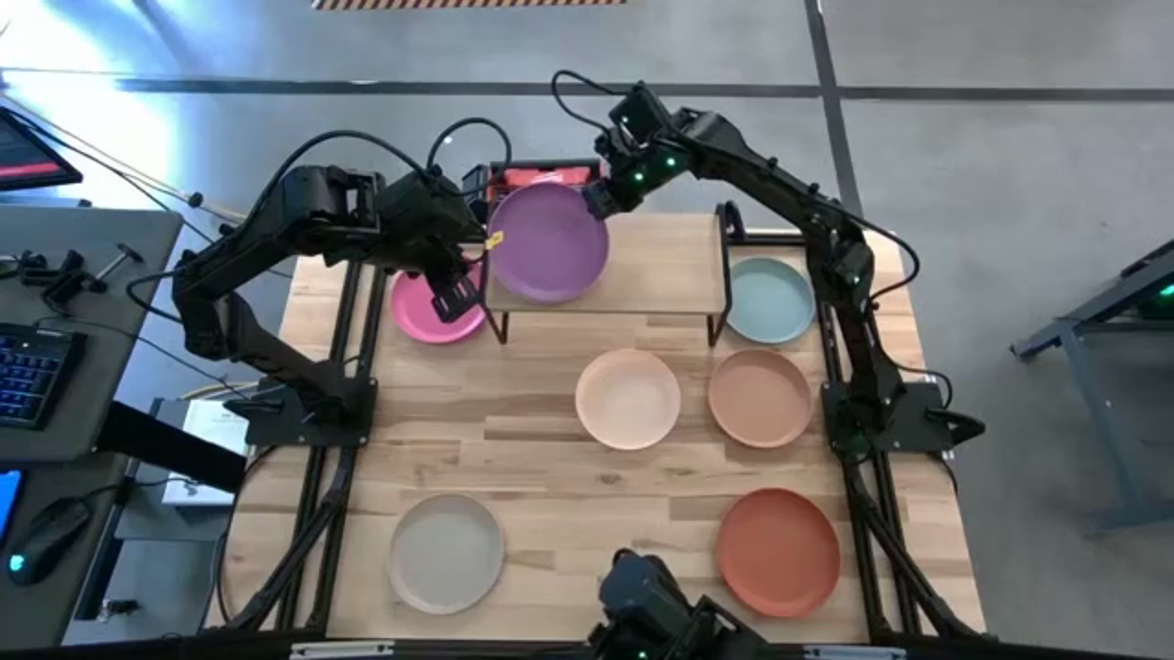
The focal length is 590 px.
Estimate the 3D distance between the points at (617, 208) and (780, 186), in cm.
23.6
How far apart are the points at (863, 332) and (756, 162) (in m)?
0.290
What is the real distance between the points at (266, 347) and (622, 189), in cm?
54.2
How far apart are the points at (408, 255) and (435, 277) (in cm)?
6.1
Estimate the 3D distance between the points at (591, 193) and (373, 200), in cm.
34.8
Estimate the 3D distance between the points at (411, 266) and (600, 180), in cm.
32.4
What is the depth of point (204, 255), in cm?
60.3
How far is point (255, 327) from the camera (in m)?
0.743
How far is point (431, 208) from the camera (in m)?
0.569
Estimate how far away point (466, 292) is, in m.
0.679
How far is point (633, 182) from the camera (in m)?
0.866
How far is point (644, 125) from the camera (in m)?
0.798
